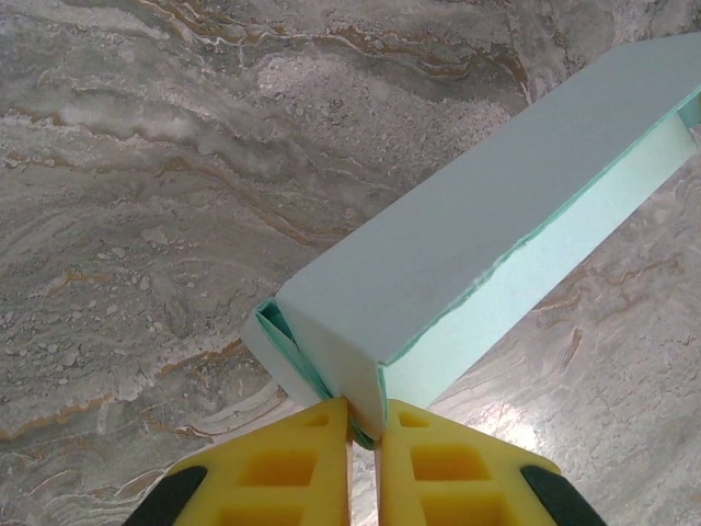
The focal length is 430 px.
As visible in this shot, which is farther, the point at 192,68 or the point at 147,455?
the point at 192,68

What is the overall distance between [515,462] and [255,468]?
0.04m

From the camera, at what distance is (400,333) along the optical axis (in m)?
0.07

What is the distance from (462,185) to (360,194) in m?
0.12

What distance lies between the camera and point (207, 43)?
209 mm

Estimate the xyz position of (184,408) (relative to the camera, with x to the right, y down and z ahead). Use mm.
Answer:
(-70, 59, 175)

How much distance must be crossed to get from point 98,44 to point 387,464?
0.22 meters

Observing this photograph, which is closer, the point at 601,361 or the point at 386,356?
the point at 386,356

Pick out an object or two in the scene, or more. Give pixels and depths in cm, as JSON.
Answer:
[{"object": "box", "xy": [460, 241], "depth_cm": 8.9}]

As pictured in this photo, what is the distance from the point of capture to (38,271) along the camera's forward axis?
169 mm

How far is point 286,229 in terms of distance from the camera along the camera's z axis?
0.20m

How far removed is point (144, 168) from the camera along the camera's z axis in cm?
18.9

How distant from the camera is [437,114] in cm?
24.2

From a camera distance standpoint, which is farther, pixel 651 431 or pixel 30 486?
pixel 651 431

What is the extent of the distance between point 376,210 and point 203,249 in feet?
0.28

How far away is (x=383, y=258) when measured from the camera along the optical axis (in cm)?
9.3

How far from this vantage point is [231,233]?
7.67 inches

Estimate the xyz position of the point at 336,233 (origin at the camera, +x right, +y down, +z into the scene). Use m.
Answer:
(-0.009, -0.014, 0.210)
